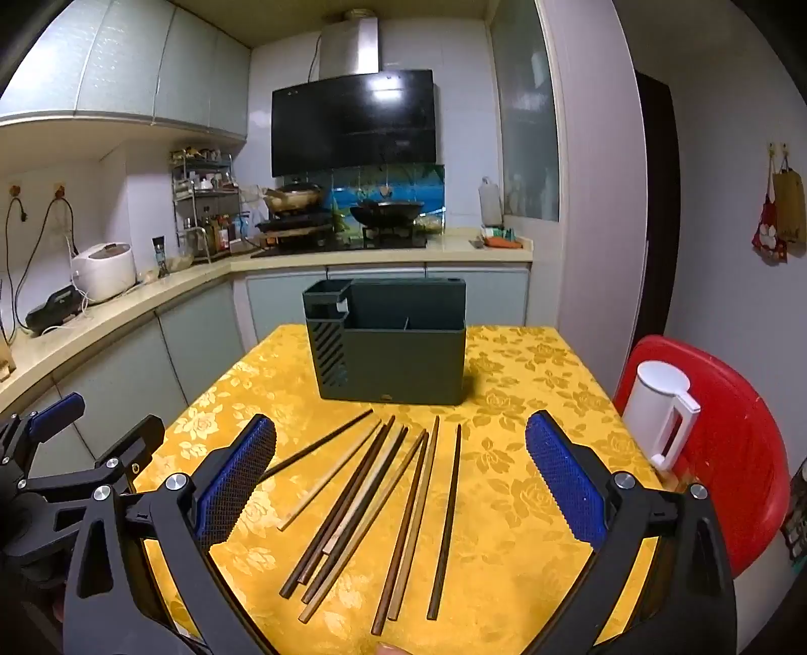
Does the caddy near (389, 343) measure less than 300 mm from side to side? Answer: Yes
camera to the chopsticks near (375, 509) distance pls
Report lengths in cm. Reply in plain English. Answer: The range from the camera to the chopsticks near (375, 509) is 26.5 cm.
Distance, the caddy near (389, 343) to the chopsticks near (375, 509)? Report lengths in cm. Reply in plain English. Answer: The chopsticks near (375, 509) lies at a distance from the caddy near (389, 343) of about 20.4 cm.
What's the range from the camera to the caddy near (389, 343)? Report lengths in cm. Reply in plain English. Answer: Measured from the camera, the caddy near (389, 343) is 39.4 cm away.
